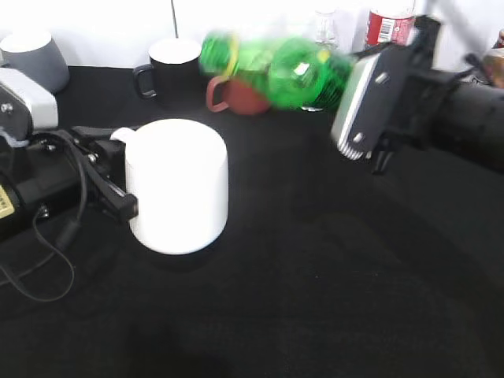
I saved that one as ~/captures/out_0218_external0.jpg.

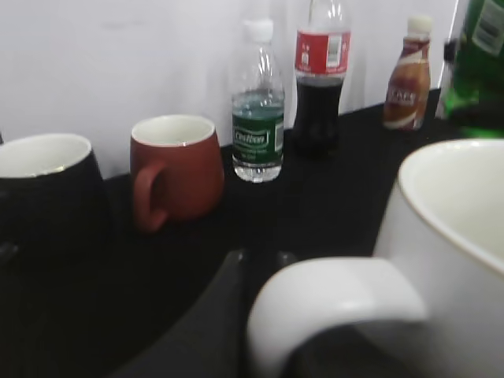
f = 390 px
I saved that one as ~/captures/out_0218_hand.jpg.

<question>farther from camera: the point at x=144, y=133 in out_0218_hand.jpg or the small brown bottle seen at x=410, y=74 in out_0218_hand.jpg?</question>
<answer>the small brown bottle seen at x=410, y=74 in out_0218_hand.jpg</answer>
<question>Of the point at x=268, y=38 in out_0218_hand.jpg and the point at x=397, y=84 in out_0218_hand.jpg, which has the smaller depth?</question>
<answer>the point at x=268, y=38 in out_0218_hand.jpg</answer>
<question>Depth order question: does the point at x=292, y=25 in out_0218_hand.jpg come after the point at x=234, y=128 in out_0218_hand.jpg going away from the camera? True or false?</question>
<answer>true</answer>
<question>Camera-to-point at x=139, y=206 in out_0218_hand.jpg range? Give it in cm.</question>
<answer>~31.0 cm</answer>
